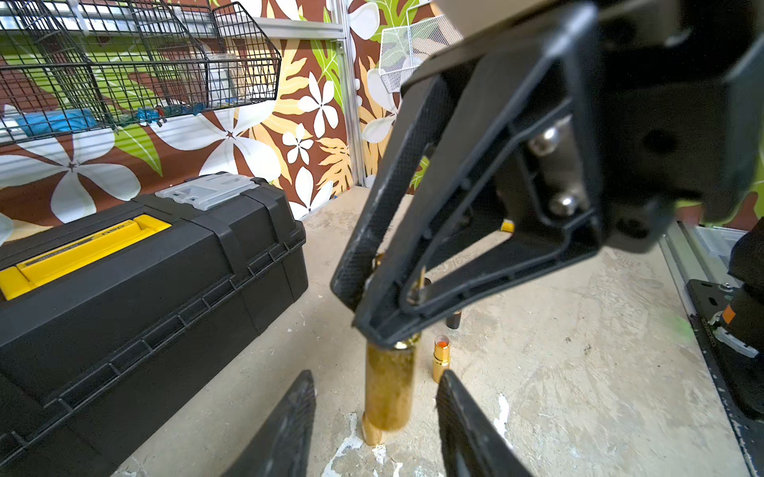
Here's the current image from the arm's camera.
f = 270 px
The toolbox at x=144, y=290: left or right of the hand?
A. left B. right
A
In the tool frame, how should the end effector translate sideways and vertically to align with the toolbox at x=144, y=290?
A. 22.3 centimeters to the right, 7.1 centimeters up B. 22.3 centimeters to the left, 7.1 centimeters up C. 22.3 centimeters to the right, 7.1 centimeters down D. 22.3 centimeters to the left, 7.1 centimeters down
D
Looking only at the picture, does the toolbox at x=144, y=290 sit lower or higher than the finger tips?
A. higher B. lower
A
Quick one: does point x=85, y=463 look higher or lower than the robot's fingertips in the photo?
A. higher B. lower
B
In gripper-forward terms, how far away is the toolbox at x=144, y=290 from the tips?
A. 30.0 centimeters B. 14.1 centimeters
B
